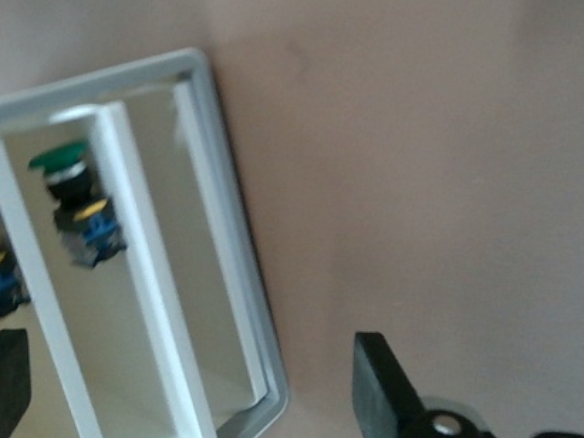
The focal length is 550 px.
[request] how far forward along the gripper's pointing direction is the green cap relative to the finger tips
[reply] Around 184 mm to go.
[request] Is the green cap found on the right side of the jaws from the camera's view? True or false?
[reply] False.
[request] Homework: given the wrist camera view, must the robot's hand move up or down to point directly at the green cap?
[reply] It's up.
